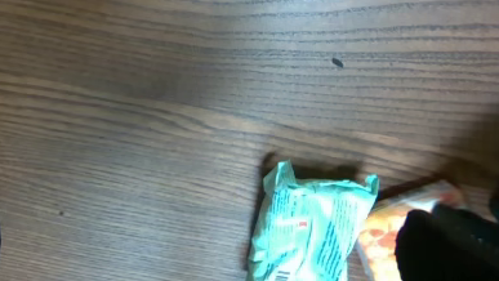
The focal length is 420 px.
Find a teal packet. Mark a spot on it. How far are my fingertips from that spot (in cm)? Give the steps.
Where the fingertips would meet: at (189, 229), depth ≈ 9.5 cm
Teal packet: at (313, 213), depth ≈ 26.9 cm
Ahead = object depth - fingertip depth = 26.9 - 9.5 = 17.4 cm
Right of the fingertips ≈ 7.8 cm
Down from the fingertips ≈ 5.1 cm
Straight-line distance = √(ahead² + right² + down²) = √(17.4² + 7.8² + 5.1²) = 19.7 cm
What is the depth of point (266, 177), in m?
0.288
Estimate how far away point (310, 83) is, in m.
0.277
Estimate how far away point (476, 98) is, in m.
0.278
